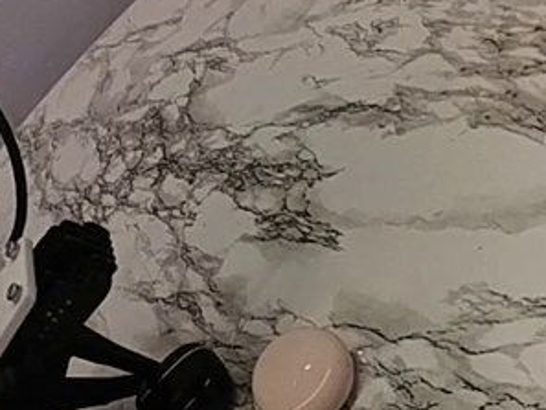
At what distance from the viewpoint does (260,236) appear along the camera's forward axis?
376 mm

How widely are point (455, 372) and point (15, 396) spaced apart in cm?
19.0

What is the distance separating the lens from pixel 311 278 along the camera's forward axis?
33.2 cm

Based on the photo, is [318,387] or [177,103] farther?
[177,103]

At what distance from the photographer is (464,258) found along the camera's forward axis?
288mm

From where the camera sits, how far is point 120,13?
0.85m

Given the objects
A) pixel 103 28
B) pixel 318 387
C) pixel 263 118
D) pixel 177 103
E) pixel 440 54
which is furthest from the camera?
pixel 103 28

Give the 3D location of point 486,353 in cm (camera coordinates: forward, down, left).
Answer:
(25.3, 6.3, -9.0)

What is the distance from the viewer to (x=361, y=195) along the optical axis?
1.152 feet

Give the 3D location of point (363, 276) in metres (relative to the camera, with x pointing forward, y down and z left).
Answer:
(0.315, 0.036, -0.045)

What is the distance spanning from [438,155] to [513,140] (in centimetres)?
4.3

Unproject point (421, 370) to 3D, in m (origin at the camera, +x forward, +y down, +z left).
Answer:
(0.265, 0.072, -0.064)

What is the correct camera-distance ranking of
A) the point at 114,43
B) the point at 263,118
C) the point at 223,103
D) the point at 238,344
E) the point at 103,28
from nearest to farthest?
the point at 238,344, the point at 263,118, the point at 223,103, the point at 114,43, the point at 103,28

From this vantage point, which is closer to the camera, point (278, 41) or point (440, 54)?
point (440, 54)

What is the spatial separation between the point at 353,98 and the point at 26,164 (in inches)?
15.58

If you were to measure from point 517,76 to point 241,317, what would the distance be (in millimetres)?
209

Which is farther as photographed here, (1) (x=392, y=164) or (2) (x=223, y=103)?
(2) (x=223, y=103)

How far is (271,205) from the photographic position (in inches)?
15.25

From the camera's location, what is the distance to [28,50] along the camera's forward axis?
0.79 meters

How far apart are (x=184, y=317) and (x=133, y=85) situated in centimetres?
31.7

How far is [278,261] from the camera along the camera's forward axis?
0.35 meters

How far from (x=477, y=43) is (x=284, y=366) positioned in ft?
0.78

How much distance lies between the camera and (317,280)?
1.080 ft
